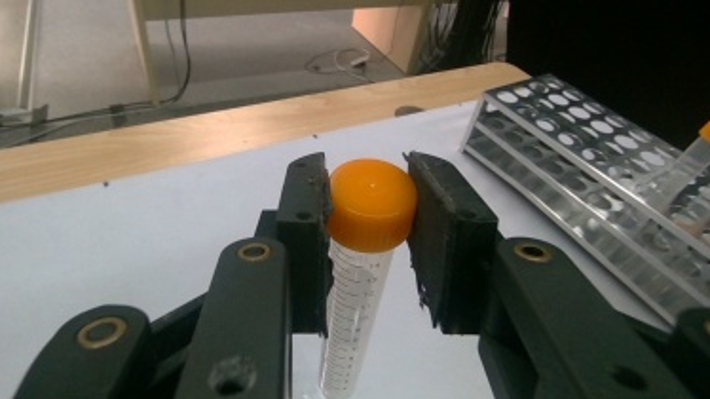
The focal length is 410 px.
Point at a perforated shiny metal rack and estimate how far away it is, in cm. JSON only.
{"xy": [572, 154], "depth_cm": 32.8}
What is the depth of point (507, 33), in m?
1.400
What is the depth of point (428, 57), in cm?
186.7
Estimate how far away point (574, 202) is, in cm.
33.8
